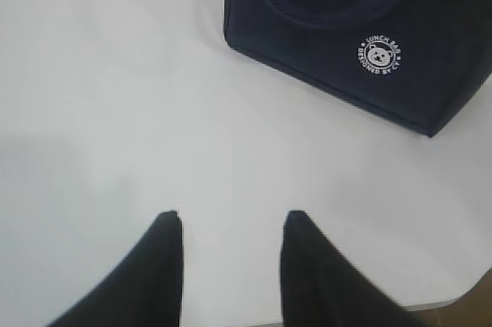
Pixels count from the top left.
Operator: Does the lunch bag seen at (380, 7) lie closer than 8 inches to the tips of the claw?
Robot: No
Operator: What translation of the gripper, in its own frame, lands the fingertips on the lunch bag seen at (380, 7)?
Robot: Right by 4.3 inches, up by 1.0 inches, forward by 10.1 inches
